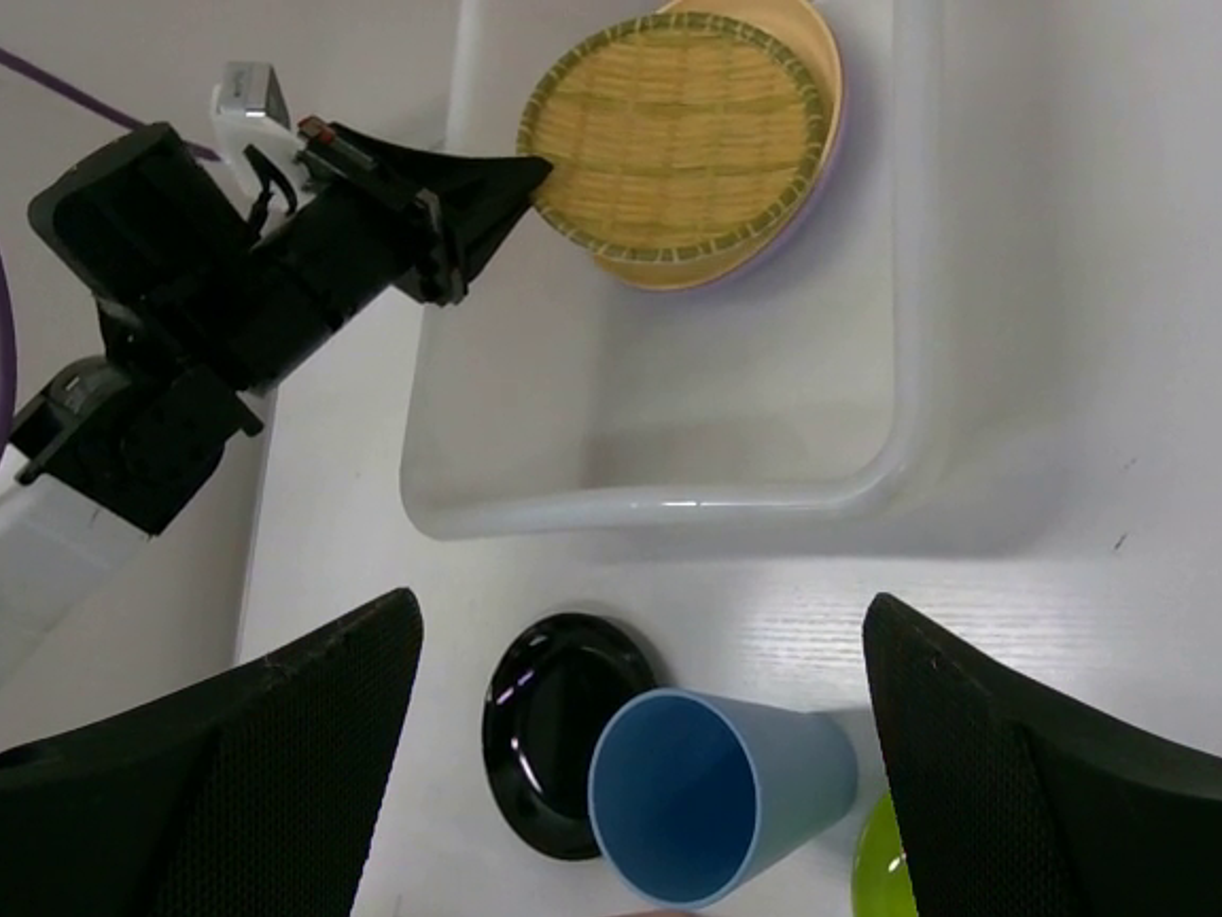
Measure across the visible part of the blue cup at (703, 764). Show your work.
Physical size ≈ 8.4 cm
Opposite edges: (654, 690), (771, 864)
Size in the image = √((771 - 654)² + (864 - 690)²) = 210 px
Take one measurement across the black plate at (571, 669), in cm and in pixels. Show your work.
Physical size ≈ 14.6 cm
Opposite edges: (522, 836), (595, 619)
Size in the image = √((595 - 522)² + (836 - 619)²) = 229 px
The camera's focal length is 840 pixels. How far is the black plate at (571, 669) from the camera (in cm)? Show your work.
Distance = focal length · physical size / size in the image = 840 · 14.6 / 229 = 53.6 cm
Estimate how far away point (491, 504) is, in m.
0.435
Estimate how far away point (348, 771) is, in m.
0.118
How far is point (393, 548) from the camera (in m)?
0.678
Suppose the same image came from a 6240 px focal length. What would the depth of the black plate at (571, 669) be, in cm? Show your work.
Distance = focal length · physical size / size in the image = 6240 · 14.6 / 229 = 397.8 cm
